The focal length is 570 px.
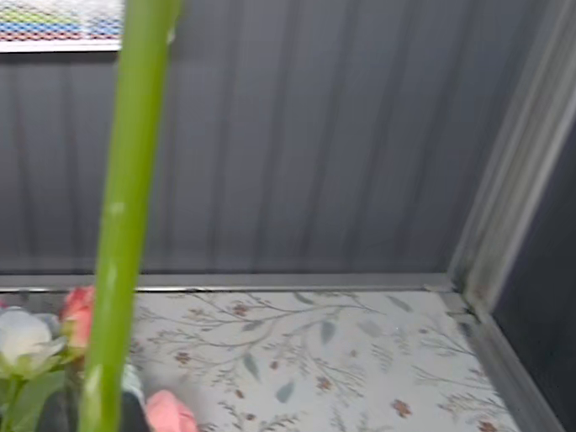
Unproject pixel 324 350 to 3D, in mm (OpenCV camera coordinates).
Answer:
(27, 130, 689)

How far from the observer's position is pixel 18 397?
0.493 metres

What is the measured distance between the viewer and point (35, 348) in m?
0.490

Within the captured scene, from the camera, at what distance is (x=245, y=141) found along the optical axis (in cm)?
64.4

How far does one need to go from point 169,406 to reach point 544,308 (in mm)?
420

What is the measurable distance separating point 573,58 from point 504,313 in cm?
30.2

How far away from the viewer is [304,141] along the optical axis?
66.3cm

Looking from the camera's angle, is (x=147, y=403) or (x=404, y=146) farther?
(x=404, y=146)

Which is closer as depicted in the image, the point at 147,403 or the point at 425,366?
the point at 147,403

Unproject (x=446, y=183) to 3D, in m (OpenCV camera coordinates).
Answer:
(0.166, -0.042, 0.745)

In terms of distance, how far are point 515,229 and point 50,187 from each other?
1.722 feet

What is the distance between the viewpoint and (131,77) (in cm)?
5.5

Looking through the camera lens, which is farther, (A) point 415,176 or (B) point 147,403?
(A) point 415,176

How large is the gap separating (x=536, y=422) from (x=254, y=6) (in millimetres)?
482

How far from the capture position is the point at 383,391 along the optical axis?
0.669 meters

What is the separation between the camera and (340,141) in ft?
2.211

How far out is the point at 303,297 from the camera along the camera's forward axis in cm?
73.5

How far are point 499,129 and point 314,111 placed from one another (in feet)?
0.662

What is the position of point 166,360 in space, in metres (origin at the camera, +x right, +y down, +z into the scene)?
(-0.133, 0.144, 0.634)

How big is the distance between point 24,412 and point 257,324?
283mm

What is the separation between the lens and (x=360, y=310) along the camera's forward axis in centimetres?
73.8
